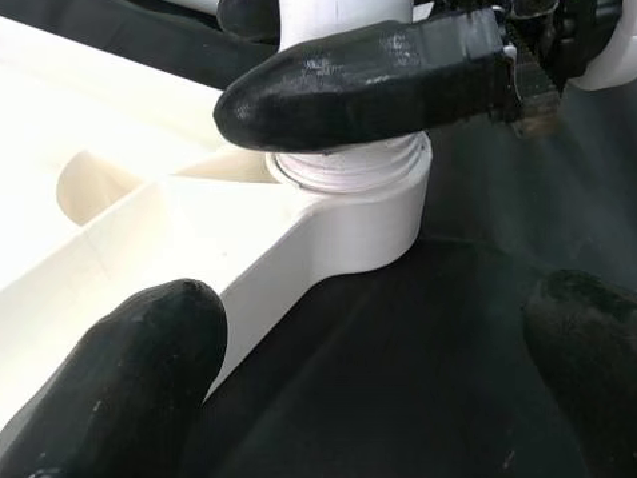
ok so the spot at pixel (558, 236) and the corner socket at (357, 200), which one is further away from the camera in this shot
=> The spot at pixel (558, 236) sits farther back.
